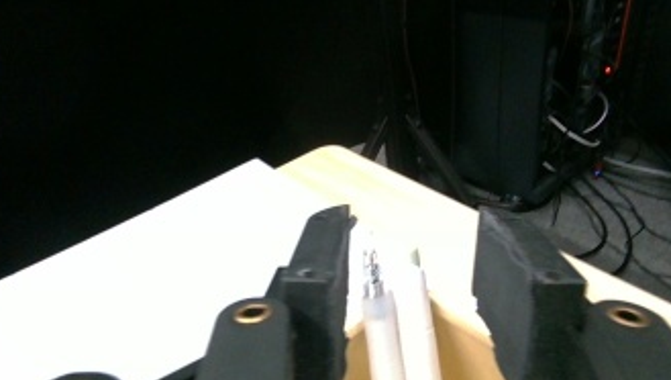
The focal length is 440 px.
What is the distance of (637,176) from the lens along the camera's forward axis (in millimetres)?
1378

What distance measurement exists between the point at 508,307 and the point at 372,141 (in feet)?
4.36

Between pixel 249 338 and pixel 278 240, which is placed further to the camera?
pixel 278 240

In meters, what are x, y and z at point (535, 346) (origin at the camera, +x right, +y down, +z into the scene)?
(0.034, 0.026, 0.071)

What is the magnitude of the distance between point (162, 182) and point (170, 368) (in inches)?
31.56

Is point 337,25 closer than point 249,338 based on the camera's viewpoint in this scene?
No

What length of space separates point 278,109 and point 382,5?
383mm

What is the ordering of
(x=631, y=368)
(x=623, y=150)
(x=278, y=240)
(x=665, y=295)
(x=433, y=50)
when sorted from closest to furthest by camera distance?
(x=631, y=368)
(x=278, y=240)
(x=665, y=295)
(x=433, y=50)
(x=623, y=150)

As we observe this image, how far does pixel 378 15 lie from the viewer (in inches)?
46.55

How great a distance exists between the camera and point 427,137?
1375 mm

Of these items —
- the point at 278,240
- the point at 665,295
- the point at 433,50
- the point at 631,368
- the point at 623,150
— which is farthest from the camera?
the point at 623,150

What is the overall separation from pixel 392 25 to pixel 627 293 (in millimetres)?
1062

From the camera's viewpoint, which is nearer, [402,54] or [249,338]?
[249,338]

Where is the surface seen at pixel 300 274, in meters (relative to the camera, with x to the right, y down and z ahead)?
(-0.006, 0.014, 0.073)

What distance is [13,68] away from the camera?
0.81 meters

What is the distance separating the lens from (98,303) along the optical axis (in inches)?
14.11

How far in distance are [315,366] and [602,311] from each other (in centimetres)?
4.8

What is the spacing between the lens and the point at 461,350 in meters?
0.15

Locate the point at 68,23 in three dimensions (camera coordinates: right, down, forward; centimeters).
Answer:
(-47.5, -29.7, 84.0)

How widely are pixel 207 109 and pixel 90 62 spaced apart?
0.24 m

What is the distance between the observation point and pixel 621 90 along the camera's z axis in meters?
1.40

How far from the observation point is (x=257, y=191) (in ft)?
1.49

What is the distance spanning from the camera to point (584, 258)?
1148 mm
